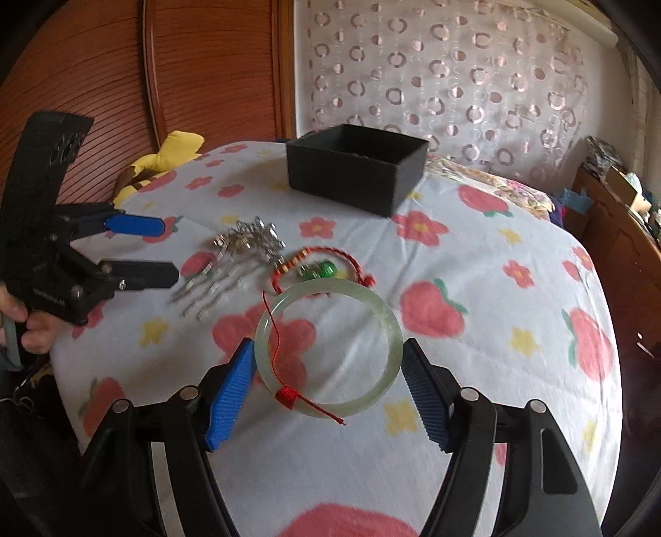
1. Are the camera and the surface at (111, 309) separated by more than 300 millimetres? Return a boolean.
False
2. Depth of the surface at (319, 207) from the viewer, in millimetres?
Roughly 251 millimetres
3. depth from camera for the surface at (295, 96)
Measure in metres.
Roughly 1.86 metres
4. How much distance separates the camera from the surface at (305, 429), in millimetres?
Roughly 111 millimetres
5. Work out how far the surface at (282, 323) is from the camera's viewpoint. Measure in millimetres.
Roughly 155 millimetres
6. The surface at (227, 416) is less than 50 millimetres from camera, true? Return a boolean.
False
